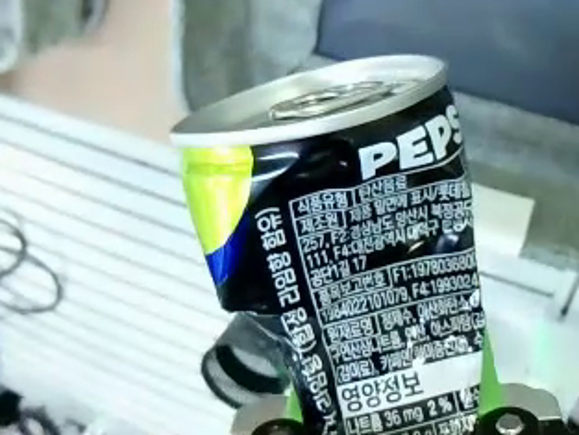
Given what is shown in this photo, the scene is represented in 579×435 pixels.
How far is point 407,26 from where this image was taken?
332 millimetres

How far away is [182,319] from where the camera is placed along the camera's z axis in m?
0.70

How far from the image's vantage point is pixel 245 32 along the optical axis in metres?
0.34

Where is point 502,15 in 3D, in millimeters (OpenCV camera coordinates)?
(103, -100, 312)

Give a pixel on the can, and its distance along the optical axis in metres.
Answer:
[341,302], 0.104 metres

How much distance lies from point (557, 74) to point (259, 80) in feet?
0.52

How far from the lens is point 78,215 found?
0.69 meters

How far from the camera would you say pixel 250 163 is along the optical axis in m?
0.10

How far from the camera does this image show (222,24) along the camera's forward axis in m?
0.33

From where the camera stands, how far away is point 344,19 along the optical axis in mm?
343

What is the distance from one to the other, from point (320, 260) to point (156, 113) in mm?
342

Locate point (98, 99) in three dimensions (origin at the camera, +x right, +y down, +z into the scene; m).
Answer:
(-0.128, -0.078, 0.436)

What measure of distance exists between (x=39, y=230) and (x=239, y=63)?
45.6 centimetres

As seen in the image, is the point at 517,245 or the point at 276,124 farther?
the point at 517,245

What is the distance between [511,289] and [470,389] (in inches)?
17.29

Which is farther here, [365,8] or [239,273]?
[365,8]

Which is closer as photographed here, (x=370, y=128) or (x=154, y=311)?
(x=370, y=128)

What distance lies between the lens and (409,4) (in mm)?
326
